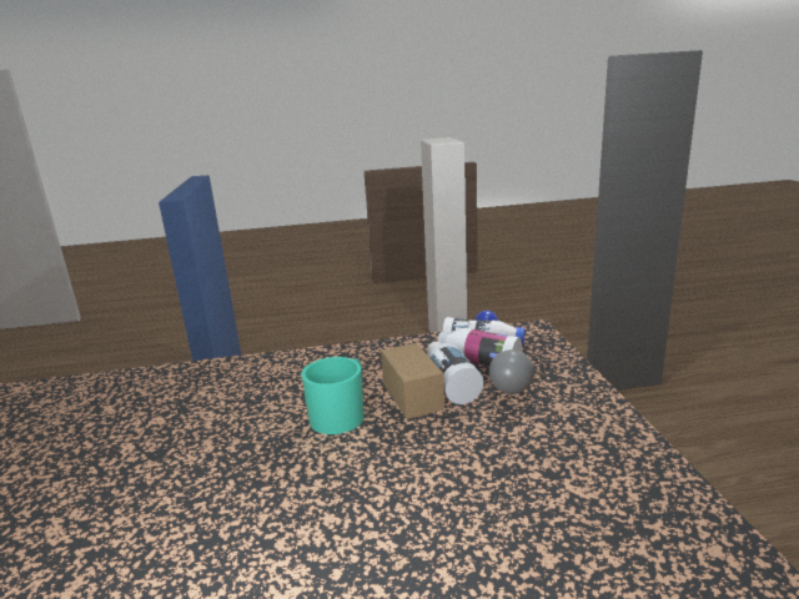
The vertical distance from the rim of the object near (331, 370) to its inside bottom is 7.4 centimeters.
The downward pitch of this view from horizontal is 21 degrees.
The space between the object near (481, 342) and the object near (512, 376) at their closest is 1.0 centimeters.
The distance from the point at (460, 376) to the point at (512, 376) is 7.6 centimeters.
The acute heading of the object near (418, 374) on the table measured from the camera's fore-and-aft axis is 18 degrees.
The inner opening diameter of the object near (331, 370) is 7.3 centimeters.
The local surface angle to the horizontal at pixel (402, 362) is 0 degrees.
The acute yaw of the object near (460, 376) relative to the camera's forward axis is 15 degrees.
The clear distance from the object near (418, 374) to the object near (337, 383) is 3.6 centimeters.
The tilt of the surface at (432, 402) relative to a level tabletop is 90 degrees.
